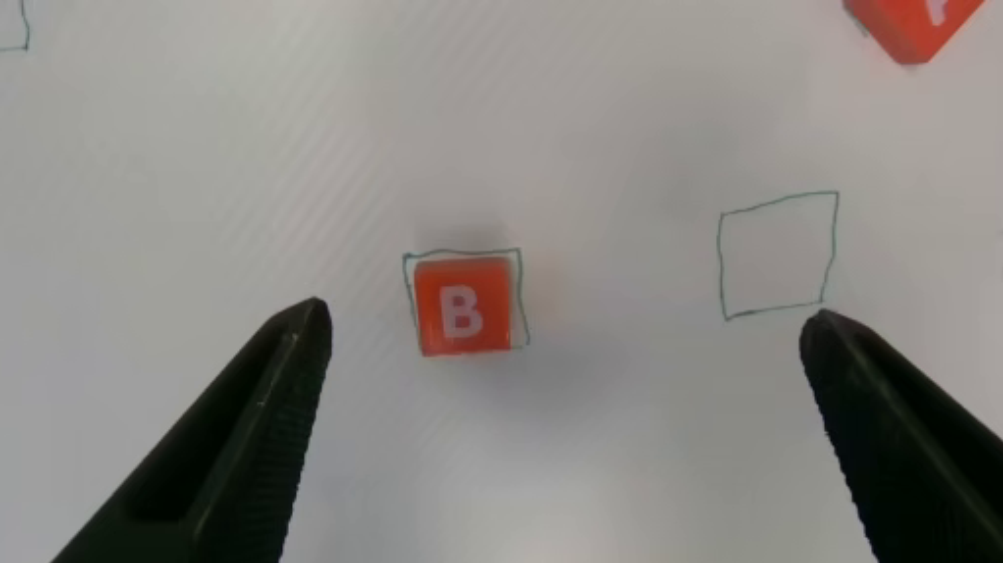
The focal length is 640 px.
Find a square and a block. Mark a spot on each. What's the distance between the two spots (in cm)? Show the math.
Square: at (780, 234), depth ≈ 22.2 cm
Block: at (460, 285), depth ≈ 20.4 cm
Offset in the image plane ≈ 11.3 cm
Depth offset = 22.2 - 20.4 = 1.8 cm
Distance = √(offset in the image plane² + depth offset²) = √(11.3² + 1.8²) = 11.4 cm
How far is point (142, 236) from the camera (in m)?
0.20
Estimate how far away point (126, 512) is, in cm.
7.6
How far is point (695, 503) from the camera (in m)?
0.26
